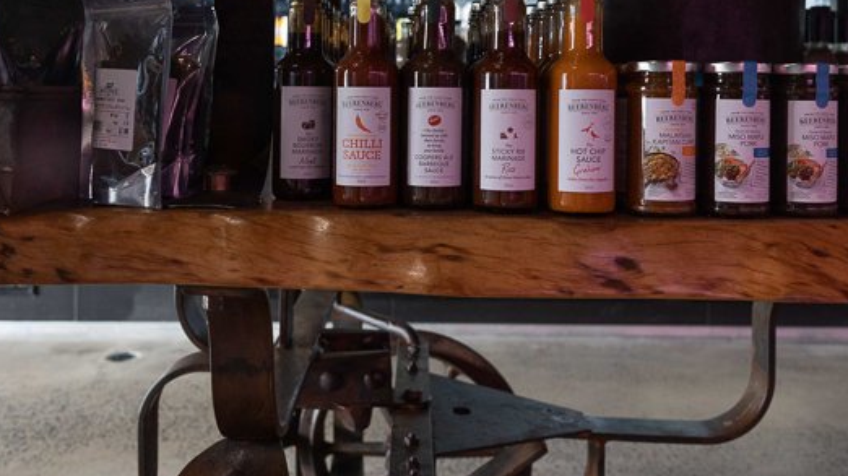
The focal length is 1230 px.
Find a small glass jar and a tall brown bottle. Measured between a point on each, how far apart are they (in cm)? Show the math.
Small glass jar: pixel (661, 137), depth ≈ 113.8 cm
Tall brown bottle: pixel (506, 108), depth ≈ 113.3 cm
Difference in the image plane ≈ 14.7 cm
Depth difference = 113.8 - 113.3 = 0.5 cm
Total distance = √(difference in the image plane² + depth difference²) = √(14.7² + 0.5²) = 14.7 cm
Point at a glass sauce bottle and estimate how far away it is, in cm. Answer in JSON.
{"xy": [366, 104], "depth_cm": 114.3}
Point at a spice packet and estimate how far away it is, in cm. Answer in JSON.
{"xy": [125, 86], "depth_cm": 113.9}
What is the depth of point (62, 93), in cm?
114.7
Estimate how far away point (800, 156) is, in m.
1.150
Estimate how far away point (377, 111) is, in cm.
114.5
